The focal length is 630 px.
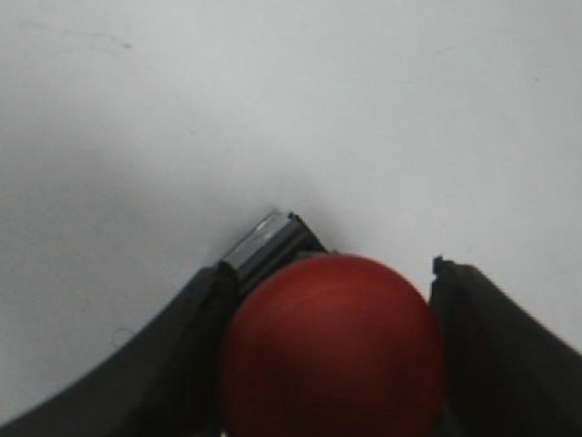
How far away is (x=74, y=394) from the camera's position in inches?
3.22

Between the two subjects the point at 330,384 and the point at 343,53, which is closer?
the point at 330,384

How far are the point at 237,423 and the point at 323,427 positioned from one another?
0.015 metres

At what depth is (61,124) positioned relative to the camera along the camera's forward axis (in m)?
0.159

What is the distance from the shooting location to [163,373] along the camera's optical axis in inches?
3.38

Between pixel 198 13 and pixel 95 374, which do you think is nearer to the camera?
pixel 95 374

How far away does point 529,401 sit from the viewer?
79mm

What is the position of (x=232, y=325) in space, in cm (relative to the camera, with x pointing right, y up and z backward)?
(-1.0, -1.8, -11.2)

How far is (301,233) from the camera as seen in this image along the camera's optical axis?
0.562 feet

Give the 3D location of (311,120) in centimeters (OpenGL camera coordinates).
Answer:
(0.6, 2.8, -18.0)

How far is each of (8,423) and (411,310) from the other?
0.063 meters

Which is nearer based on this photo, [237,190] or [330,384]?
[330,384]

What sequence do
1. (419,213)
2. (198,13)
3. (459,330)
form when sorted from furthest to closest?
(419,213)
(198,13)
(459,330)

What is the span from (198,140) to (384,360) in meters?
0.088

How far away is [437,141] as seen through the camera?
0.639 feet

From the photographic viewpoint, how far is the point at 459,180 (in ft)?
0.652

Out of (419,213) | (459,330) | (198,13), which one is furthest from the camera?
(419,213)

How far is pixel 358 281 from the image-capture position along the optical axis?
4.30 inches

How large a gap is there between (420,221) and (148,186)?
8.3cm

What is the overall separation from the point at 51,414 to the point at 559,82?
190mm

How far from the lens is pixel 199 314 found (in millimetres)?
106

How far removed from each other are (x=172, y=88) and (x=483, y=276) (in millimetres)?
95

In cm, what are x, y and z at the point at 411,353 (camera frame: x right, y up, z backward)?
(2.0, -2.3, -10.8)
